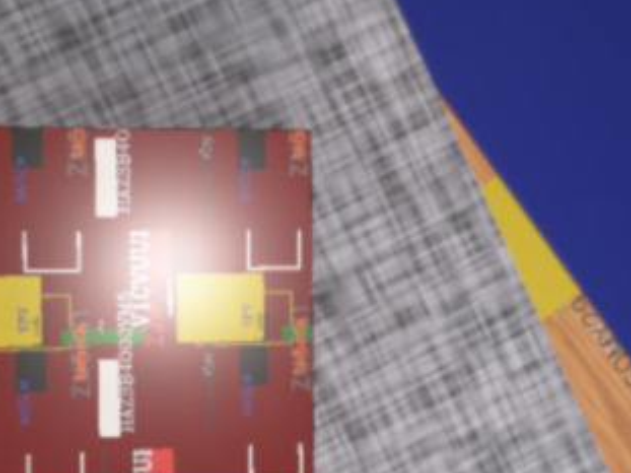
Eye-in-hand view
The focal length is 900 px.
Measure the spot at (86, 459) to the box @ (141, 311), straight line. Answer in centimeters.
roughly 7.0 centimeters
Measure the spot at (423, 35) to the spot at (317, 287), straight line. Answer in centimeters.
roughly 97.2 centimeters
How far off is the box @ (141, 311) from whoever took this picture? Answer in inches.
roughly 15.7 inches
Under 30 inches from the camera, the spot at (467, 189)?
yes
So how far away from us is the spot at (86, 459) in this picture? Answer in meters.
roughly 0.395 meters
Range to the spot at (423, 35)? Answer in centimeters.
roughly 138.9 centimeters
